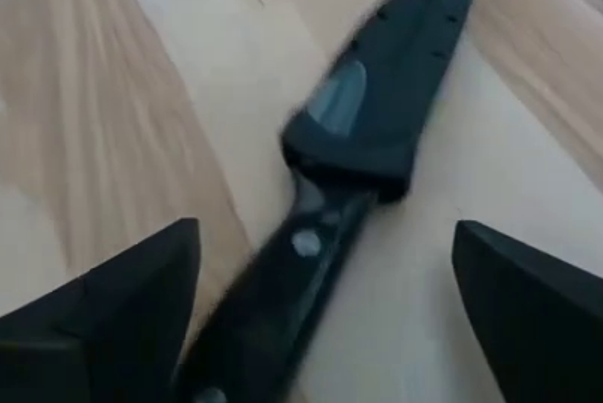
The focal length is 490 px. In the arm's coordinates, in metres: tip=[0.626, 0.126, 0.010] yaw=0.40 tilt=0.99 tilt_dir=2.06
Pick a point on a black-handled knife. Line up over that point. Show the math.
Black-handled knife: pixel (325, 208)
Going straight down, the gripper lands at: (330, 241)
Offset right in the image ≈ 0.000 m
Offset up in the image ≈ 0.008 m
Image right, in the arm's axes = (cos(yaw), sin(yaw)) = (cos(0.40), sin(0.40)) = (0.921, 0.389)
Image up, in the arm's axes = (-sin(yaw), cos(yaw)) = (-0.389, 0.921)
Move = offset right × image right + offset up × image up = 0.000 × (0.921, 0.389) + 0.008 × (-0.389, 0.921) = (-0.003, 0.007) m
Target = tip + move = (0.626, 0.126) + (-0.003, 0.007) = (0.623, 0.133) m
Length of the move = √((-0.003)² + 0.007²) = 0.008 m
Lined up already (within 0.02 m)? 0.008 < 0.02, so yes
